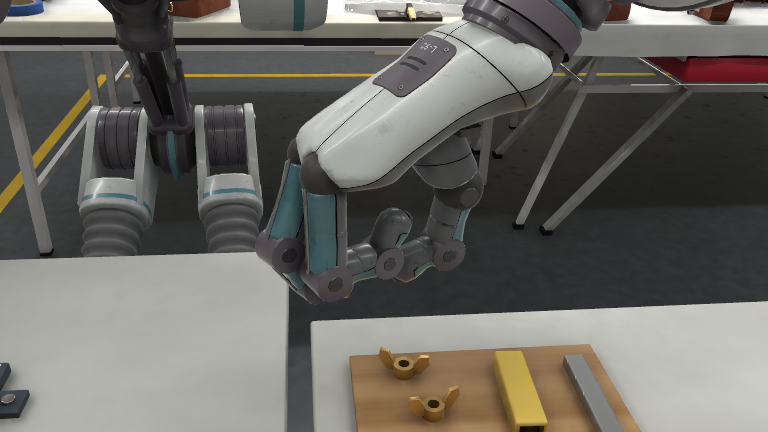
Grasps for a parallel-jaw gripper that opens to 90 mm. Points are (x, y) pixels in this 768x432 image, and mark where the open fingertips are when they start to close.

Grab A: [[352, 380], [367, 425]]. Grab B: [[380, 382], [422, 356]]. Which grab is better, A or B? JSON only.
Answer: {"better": "B", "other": "misses"}

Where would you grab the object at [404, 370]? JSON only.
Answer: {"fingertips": [[401, 354], [405, 385]]}

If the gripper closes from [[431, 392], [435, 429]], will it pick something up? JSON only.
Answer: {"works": true}

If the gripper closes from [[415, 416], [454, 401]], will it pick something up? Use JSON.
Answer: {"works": false, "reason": "too_narrow"}

